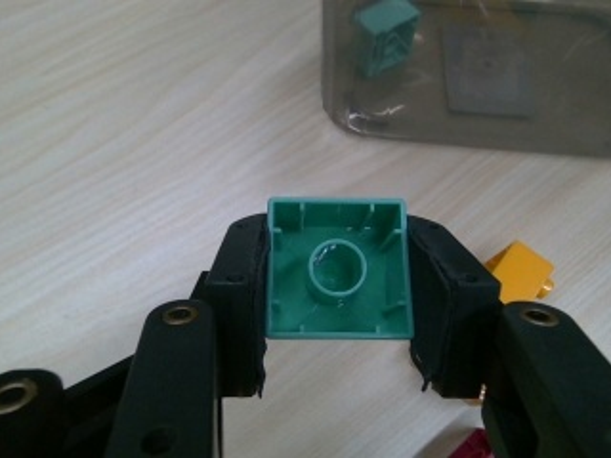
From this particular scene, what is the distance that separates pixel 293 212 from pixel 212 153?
142mm

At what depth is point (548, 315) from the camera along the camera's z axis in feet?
0.236

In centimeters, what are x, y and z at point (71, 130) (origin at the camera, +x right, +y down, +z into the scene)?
(-13.4, -5.6, 23.4)

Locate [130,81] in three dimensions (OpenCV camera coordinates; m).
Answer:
(-0.106, -0.090, 0.249)

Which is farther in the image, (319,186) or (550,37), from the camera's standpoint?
(550,37)

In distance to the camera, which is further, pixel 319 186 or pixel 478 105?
pixel 478 105

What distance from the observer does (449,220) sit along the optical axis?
0.218 meters

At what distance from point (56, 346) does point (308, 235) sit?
14.8 centimetres

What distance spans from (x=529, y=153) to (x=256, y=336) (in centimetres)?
21.7

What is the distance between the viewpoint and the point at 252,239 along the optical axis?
93mm

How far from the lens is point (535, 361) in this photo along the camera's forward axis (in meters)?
0.061

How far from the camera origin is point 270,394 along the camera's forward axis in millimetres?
182

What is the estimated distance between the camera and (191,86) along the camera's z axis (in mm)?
248

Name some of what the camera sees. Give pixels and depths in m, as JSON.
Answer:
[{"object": "teal brick", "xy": [386, 35], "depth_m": 0.234}, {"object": "orange brick", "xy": [520, 268], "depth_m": 0.175}, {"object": "green brick", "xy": [338, 270], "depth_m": 0.101}]

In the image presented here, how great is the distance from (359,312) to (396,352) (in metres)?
0.106

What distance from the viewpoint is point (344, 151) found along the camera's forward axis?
0.233 m

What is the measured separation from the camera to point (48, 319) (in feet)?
0.630

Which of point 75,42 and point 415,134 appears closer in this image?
point 415,134
